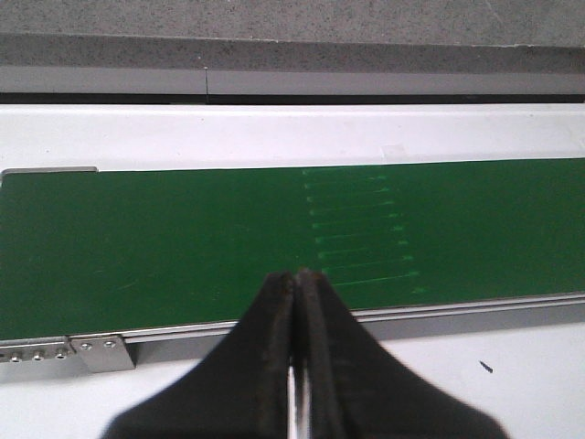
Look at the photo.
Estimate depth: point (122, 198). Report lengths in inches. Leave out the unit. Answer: 15.1
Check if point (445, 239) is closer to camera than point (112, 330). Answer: Nope.
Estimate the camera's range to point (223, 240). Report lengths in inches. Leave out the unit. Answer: 14.5
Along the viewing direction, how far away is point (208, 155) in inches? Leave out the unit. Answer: 20.2
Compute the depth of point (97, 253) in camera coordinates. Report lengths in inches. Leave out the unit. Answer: 13.7
